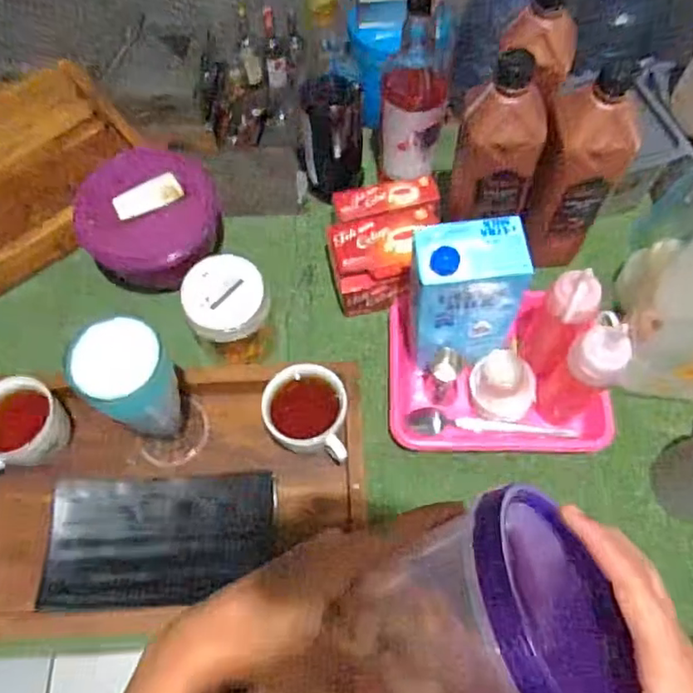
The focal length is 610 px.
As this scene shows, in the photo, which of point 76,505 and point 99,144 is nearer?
point 76,505

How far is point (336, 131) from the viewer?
69.0 centimetres

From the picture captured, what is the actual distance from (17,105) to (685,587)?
1011 mm

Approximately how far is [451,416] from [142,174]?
42.7 centimetres

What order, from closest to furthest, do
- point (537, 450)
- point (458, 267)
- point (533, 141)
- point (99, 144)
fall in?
point (458, 267) → point (533, 141) → point (537, 450) → point (99, 144)

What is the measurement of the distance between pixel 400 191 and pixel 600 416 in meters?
0.34

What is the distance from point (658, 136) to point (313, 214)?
16.23 inches

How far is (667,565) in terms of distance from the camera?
59.1 cm

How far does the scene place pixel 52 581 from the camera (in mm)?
563

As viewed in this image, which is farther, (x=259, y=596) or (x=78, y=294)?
(x=78, y=294)

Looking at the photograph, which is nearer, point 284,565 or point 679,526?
point 284,565

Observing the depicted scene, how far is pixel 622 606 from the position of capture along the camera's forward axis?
0.28 meters

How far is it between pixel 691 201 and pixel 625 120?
0.17m

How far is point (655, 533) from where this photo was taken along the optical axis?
1.960ft

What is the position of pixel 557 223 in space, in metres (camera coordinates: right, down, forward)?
(0.222, -0.130, 0.636)

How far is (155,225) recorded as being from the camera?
66.9cm

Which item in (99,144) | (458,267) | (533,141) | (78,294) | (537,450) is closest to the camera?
(458,267)

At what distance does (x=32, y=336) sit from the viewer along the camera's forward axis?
74.9 centimetres

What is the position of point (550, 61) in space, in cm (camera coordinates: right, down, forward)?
(19.9, -27.9, 59.2)

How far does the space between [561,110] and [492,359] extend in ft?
0.79

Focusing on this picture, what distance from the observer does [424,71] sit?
24.79 inches

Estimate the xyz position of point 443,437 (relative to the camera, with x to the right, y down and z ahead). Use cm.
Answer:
(10.3, 9.7, 64.6)

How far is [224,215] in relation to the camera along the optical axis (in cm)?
80.1
